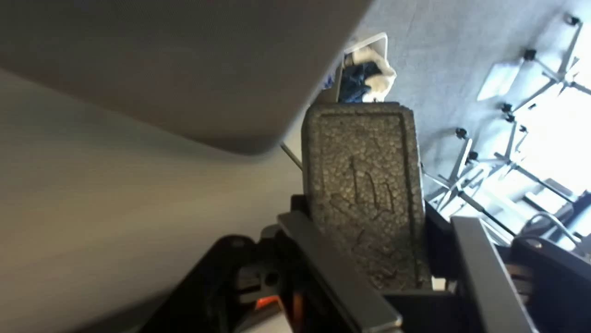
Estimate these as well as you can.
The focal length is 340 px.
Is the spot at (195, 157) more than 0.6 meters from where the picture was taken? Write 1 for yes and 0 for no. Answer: 0
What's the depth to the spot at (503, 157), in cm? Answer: It's 307.3 centimeters away.
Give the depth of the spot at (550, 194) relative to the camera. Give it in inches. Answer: The spot at (550, 194) sits about 127.7 inches away.
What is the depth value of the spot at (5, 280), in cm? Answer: Looks like 32.3 centimeters.
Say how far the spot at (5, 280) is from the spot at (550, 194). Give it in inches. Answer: Roughly 156.6 inches in a straight line.
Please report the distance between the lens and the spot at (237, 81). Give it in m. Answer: 0.336 meters or so.
